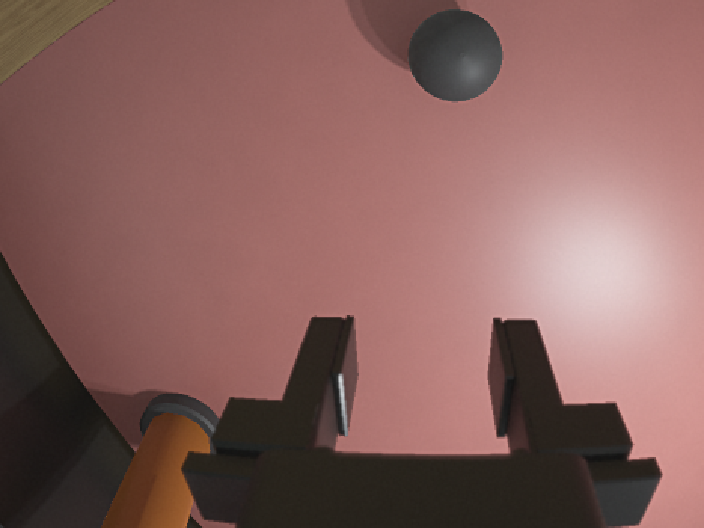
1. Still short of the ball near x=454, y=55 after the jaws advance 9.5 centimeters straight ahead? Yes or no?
yes
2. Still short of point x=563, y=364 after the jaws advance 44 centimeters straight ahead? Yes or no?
no
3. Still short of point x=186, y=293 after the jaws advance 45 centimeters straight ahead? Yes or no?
no
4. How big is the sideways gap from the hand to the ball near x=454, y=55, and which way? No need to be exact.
right: 2 centimeters
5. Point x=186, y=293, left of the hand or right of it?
left
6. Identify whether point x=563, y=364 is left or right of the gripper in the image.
right
